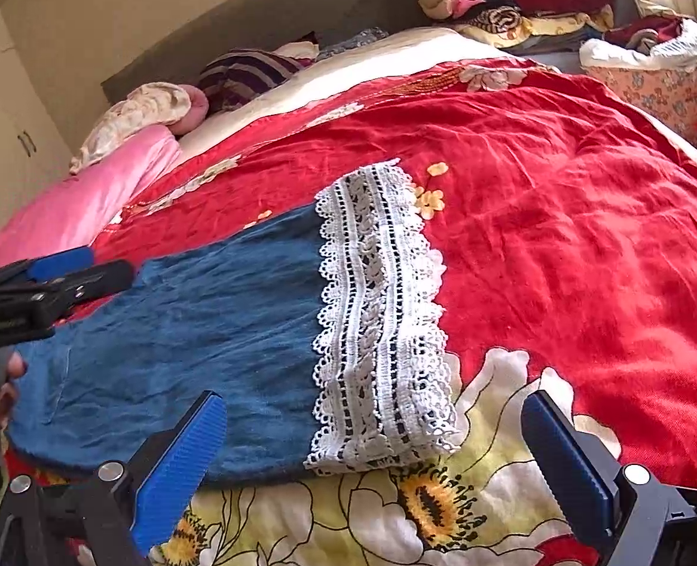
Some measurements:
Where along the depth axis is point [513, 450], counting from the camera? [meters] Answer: 0.127 m
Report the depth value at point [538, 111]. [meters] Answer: 0.303 m
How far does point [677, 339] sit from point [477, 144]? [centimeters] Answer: 22.1 cm
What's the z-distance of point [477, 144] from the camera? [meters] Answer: 0.283 m
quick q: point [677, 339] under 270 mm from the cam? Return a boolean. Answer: True
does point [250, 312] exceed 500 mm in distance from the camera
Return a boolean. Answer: False
